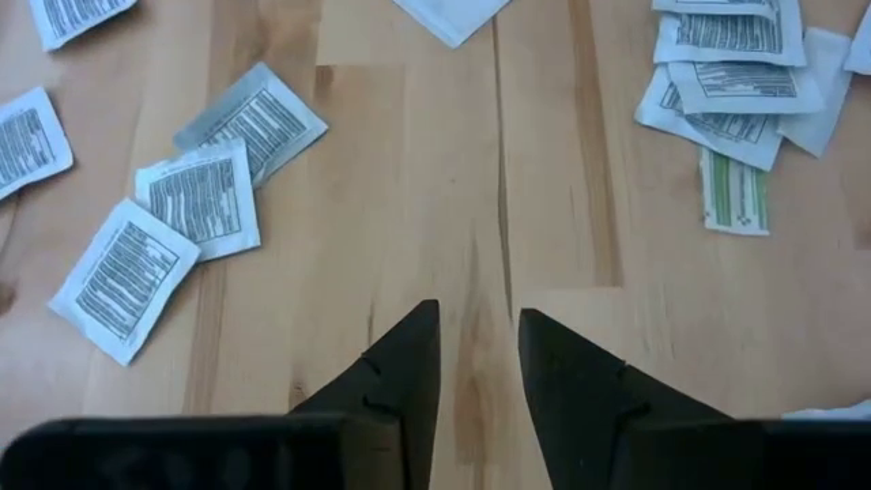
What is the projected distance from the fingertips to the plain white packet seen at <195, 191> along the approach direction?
3.7 inches.
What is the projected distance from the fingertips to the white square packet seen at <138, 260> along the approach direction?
3.1 inches.
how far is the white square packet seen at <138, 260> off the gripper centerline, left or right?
Left by 5.5 inches.
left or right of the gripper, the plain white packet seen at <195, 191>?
Left.
